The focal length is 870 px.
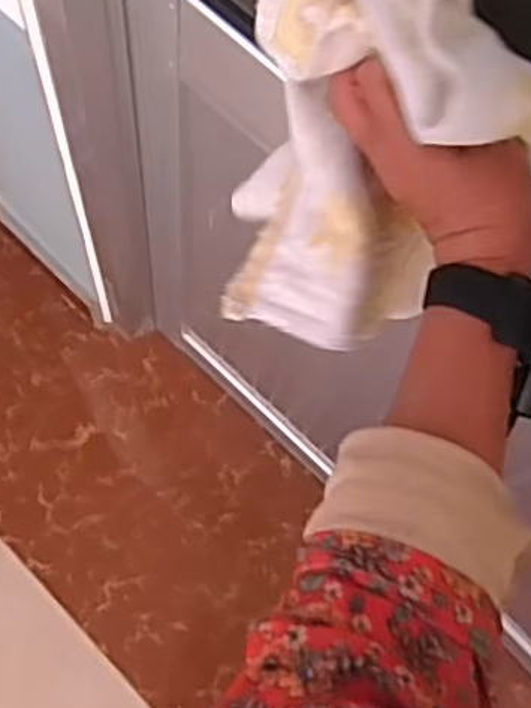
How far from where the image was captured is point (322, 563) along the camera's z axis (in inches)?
14.63

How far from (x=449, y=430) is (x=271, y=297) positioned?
0.145 m

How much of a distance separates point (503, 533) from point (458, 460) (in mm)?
37

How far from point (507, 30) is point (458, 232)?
100 millimetres

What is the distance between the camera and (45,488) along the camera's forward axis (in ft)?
4.162

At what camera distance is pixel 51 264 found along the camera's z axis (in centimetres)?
128.3

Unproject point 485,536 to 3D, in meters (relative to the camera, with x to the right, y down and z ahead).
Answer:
(0.092, 0.074, 0.380)

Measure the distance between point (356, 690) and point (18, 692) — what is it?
98.6 cm

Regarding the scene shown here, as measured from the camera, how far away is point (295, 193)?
0.514 m

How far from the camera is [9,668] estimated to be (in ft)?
4.003

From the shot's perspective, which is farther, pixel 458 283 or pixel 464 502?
pixel 458 283

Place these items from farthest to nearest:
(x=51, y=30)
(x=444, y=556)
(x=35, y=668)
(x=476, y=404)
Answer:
(x=35, y=668), (x=51, y=30), (x=476, y=404), (x=444, y=556)

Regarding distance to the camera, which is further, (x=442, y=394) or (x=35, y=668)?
(x=35, y=668)

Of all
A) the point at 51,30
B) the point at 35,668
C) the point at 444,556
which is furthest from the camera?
the point at 35,668

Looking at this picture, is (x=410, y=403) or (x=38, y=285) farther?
(x=38, y=285)

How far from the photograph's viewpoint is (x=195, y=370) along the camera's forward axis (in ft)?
4.331

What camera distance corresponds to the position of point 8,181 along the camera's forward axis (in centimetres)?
118.9

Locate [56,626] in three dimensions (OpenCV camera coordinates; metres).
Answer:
(-0.269, 0.343, 1.230)

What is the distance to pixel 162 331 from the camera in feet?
4.277

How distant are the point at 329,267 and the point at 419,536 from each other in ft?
0.561

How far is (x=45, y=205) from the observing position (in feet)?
3.979

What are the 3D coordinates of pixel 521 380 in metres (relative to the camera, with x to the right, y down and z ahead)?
(0.130, 0.013, 0.447)

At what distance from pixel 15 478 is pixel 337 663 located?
1.005 meters
